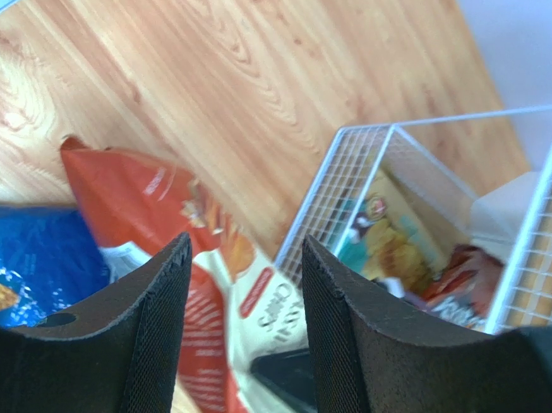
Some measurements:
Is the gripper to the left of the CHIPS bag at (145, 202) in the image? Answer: No.
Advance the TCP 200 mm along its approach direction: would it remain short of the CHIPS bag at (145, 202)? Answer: No.
